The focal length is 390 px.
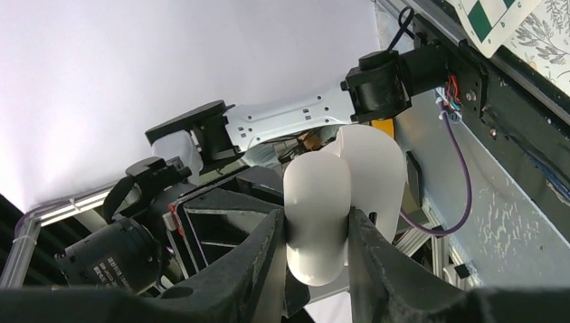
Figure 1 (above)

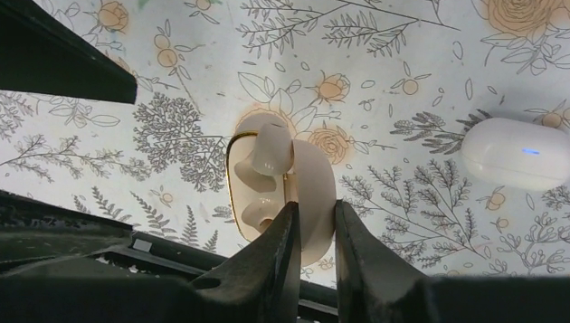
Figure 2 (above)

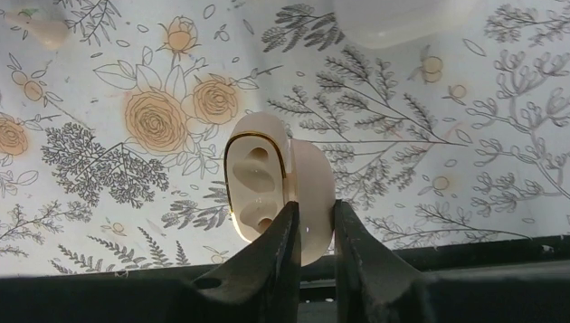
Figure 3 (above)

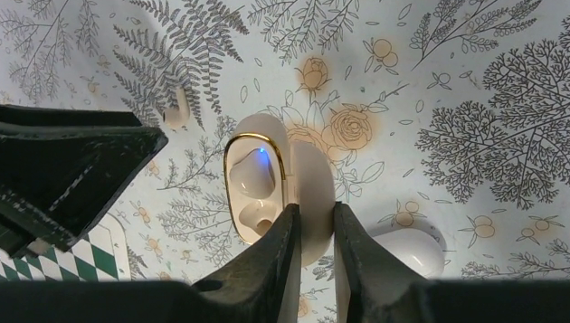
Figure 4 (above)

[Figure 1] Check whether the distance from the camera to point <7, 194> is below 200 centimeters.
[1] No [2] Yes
2

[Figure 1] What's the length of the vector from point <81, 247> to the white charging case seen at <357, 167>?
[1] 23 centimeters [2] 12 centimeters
1

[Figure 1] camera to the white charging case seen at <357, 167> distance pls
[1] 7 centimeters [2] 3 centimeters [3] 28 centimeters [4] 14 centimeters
4

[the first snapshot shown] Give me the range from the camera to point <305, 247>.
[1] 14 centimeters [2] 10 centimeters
1

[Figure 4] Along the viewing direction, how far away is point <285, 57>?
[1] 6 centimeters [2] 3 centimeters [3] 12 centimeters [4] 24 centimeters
4

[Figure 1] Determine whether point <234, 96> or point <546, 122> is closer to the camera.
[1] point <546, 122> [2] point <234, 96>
1

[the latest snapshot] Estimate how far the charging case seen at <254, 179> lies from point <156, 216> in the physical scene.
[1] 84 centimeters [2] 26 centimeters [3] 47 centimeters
2

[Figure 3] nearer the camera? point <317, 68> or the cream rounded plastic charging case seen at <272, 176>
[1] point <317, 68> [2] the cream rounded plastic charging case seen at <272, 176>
2

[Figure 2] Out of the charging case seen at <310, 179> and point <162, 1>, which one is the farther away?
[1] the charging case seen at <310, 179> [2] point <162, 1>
2

